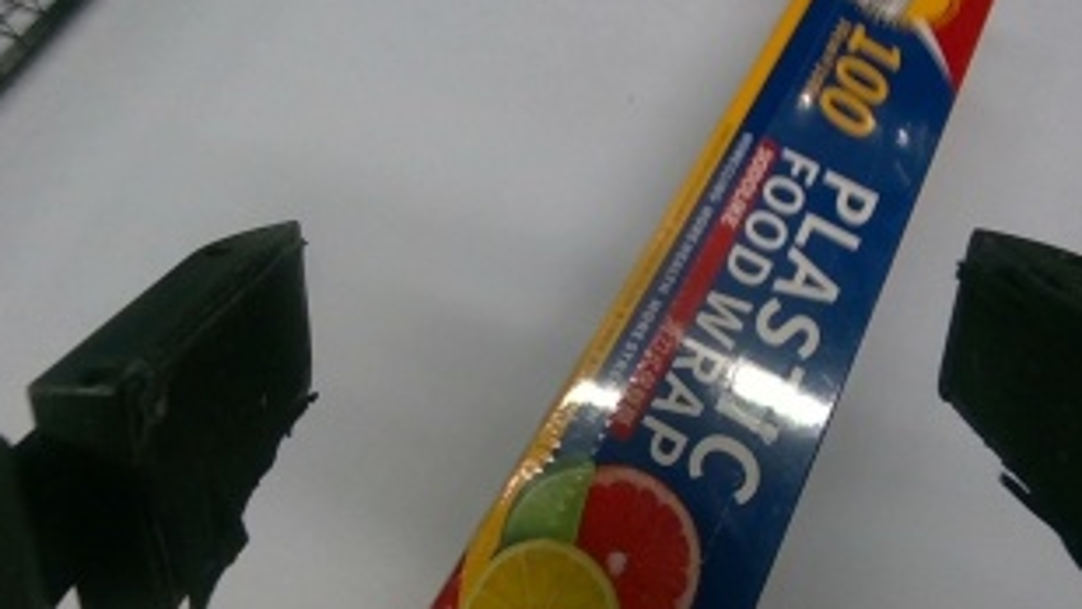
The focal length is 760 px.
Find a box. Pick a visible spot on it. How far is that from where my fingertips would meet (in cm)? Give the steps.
Where the fingertips would meet: pixel (608, 289), depth ≈ 11.2 cm
Box: pixel (625, 544), depth ≈ 14.6 cm
Ahead = object depth − fingertip depth = 14.6 − 11.2 = 3.4 cm
Right of the fingertips ≈ 0.6 cm
Down from the fingertips ≈ 5.2 cm
Straight-line distance = √(ahead² + right² + down²) = √(3.4² + 0.6² + 5.2²) = 6.2 cm
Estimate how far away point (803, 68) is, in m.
0.21
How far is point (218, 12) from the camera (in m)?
0.28
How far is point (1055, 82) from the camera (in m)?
0.28
